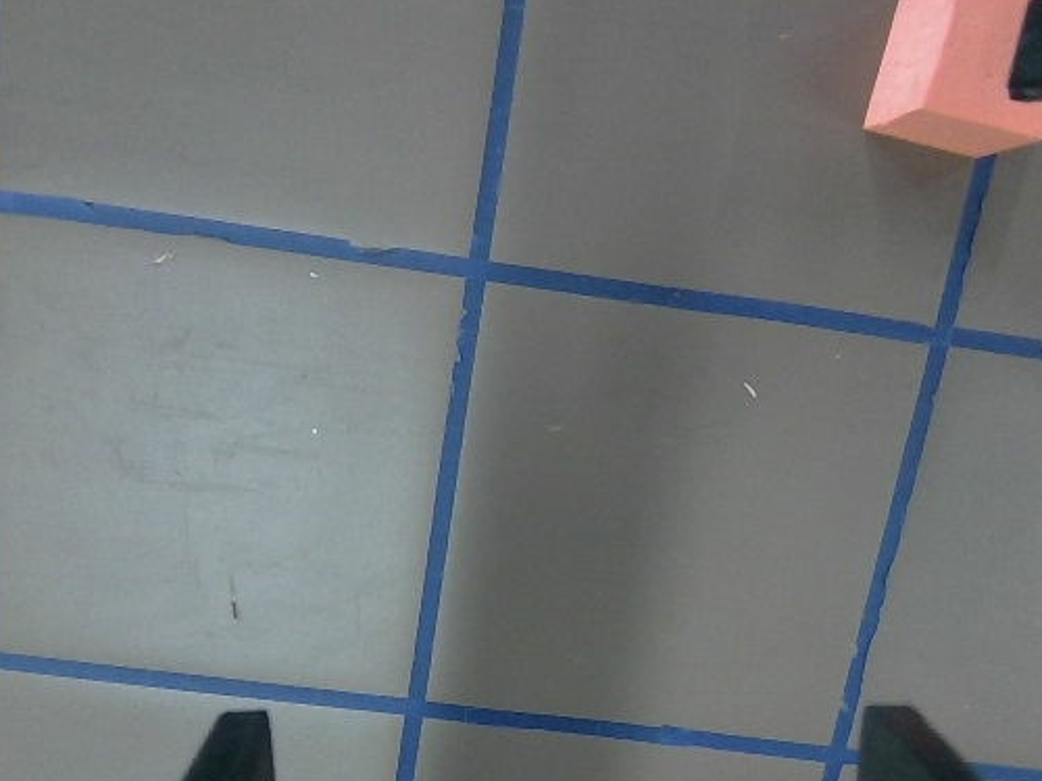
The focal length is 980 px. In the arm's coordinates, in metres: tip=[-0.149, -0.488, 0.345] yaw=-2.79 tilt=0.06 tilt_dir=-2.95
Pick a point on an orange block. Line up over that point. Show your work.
Orange block: pixel (943, 96)
Going straight down, the gripper lands at: (492, 418)
Error right in the picture: about 0.193 m
Error up in the picture: about 0.143 m
Picture right, in the arm's axes = (cos(yaw), sin(yaw)) = (cos(-2.79), sin(-2.79)) = (-0.939, -0.344)
Picture up, in the arm's axes = (-sin(yaw), cos(yaw)) = (0.344, -0.939)
Move = error right * picture right + error up * picture up = 0.193 * (-0.939, -0.344) + 0.143 * (0.344, -0.939) = (-0.132, -0.201) m
Target = tip + move = (-0.149, -0.488) + (-0.132, -0.201) = (-0.281, -0.689) m
Distance to move = sqrt((-0.132)^2 + (-0.201)^2) = 0.240 m
Lined up to begin with (within 0.02 m)? 0.240 >= 0.02, so no
